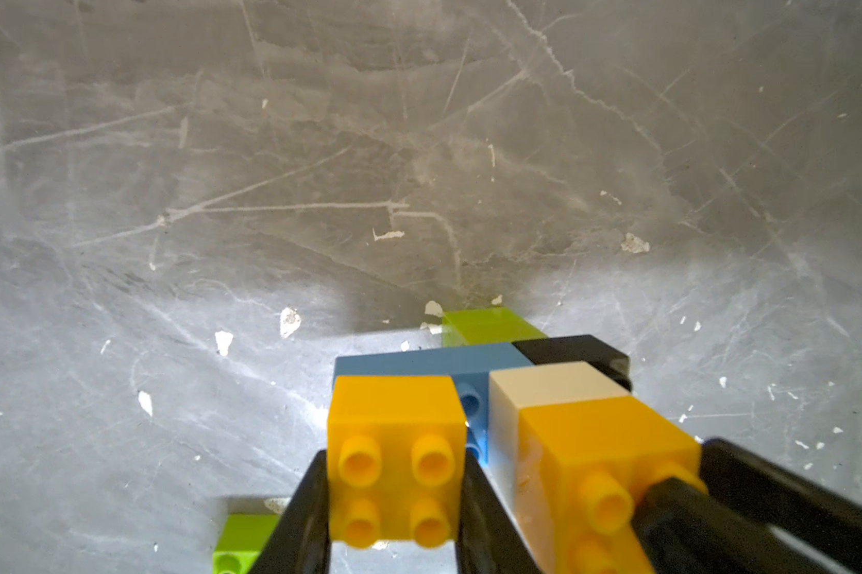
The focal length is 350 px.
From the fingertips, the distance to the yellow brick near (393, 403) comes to 2.3 cm.
